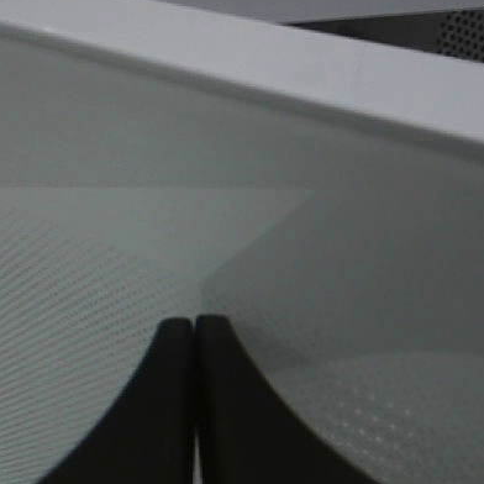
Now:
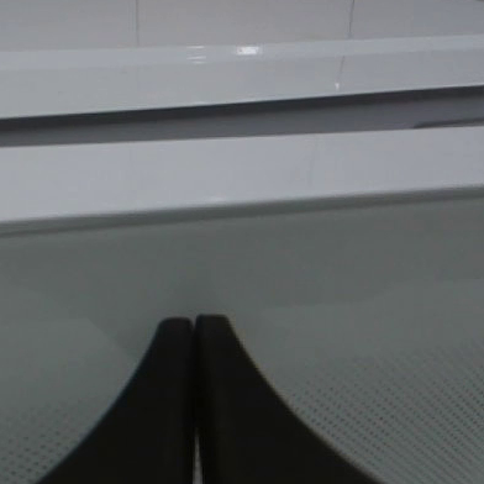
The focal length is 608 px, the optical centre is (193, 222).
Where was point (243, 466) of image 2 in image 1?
on the gripper
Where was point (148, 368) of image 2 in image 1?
on the gripper
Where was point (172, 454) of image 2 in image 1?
on the gripper
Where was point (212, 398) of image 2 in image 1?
on the gripper
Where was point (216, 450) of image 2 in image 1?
on the gripper
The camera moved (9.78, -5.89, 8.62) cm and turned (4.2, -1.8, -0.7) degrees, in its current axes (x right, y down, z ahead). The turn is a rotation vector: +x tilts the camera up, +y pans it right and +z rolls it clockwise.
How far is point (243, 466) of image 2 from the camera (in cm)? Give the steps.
In image 1: it moves with the camera, so can't triangulate
Depth by eye ≈ 7.1 cm
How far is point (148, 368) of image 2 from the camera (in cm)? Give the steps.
In image 1: it moves with the camera, so can't triangulate
Depth by eye ≈ 9.6 cm
